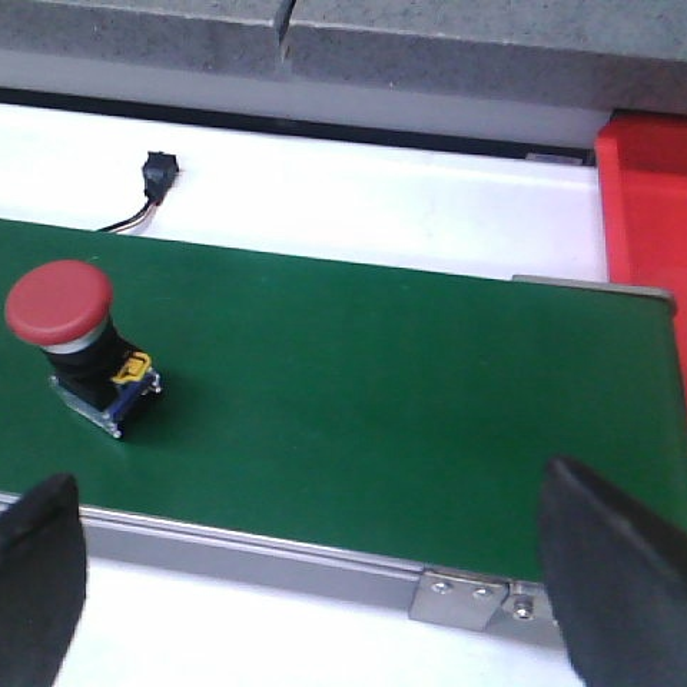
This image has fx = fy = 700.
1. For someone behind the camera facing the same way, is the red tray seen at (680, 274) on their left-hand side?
no
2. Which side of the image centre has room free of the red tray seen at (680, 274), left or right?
left
